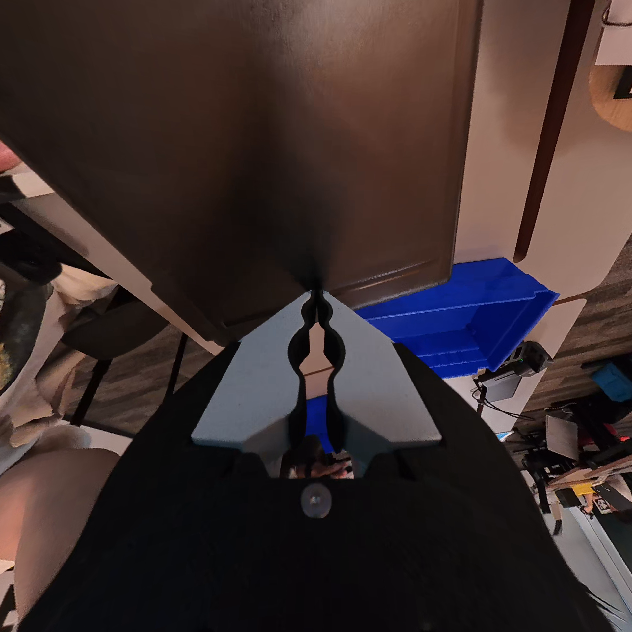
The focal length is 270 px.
depth at the point at x=1, y=390	0.35 m
depth gap the point at x=594, y=548 vs the point at x=374, y=430	4.11 m
sensor-to-point at x=493, y=18 distance	0.23 m
